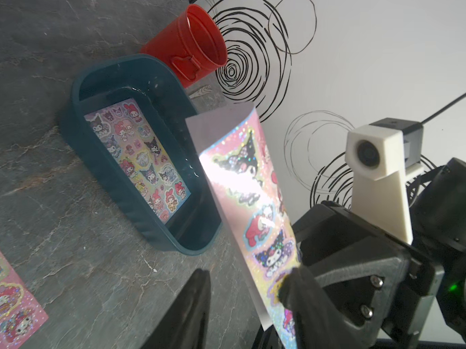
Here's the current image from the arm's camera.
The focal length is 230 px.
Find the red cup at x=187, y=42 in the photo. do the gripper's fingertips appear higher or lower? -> The gripper's fingertips are lower in the photo.
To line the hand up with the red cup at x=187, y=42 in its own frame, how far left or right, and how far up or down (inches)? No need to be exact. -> You'd move 4 in to the left and 3 in up.
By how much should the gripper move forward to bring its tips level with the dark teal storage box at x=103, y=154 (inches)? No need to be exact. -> I'd say 5 in.
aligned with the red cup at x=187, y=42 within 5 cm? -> no
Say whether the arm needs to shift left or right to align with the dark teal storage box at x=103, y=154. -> Left for the dark teal storage box at x=103, y=154.
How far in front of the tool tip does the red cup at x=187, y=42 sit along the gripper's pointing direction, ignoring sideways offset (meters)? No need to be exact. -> 0.30 m or so.
